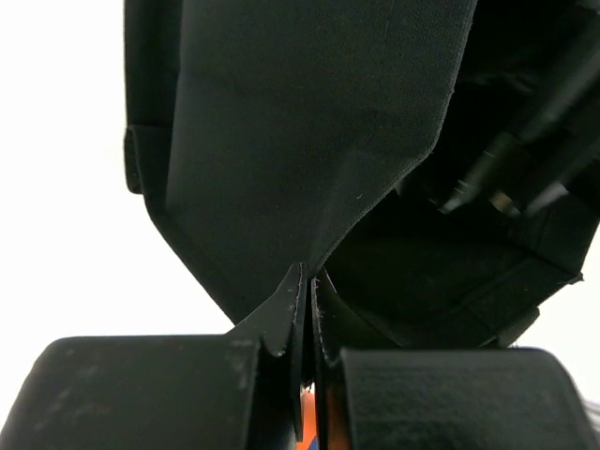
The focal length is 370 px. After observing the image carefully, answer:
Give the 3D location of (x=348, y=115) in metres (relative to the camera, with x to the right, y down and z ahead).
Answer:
(0.017, -0.042, 0.140)

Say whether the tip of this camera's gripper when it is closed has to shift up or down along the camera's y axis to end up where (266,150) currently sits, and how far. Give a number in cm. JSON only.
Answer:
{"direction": "up", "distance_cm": 5.6}

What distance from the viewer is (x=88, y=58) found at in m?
0.27

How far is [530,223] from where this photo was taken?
284mm

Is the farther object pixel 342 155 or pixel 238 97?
pixel 238 97

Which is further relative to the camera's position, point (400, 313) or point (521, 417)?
point (400, 313)

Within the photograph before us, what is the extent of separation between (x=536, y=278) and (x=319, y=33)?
0.23 m

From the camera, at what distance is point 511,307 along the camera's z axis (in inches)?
9.64

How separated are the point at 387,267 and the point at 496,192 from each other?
121 millimetres

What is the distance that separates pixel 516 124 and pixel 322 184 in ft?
0.25

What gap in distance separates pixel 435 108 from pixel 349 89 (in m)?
0.04

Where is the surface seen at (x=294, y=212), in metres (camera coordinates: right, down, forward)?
(-0.004, -0.006, 0.165)

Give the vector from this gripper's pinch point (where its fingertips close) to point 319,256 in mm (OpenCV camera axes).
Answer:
(4, -8, -15)

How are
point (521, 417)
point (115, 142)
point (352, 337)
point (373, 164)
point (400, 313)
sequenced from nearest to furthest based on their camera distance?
1. point (521, 417)
2. point (352, 337)
3. point (373, 164)
4. point (400, 313)
5. point (115, 142)

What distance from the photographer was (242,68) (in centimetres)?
18.8

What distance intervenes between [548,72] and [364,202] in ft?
0.26

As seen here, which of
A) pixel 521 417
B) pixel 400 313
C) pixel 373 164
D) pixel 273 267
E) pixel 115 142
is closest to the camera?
pixel 521 417

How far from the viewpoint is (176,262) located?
31.9 cm

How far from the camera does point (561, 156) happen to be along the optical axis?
0.15m

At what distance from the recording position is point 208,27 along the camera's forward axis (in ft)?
0.66

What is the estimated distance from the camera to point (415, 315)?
238 millimetres

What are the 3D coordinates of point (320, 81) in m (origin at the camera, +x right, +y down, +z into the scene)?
(0.006, -0.059, 0.149)

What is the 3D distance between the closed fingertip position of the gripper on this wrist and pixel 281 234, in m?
0.03

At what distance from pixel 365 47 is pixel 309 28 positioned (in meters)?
0.03

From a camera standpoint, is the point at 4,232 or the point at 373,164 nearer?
the point at 373,164

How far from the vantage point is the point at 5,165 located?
0.801 feet

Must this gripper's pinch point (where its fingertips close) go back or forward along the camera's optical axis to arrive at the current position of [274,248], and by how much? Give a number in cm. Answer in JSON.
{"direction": "forward", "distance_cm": 2.5}
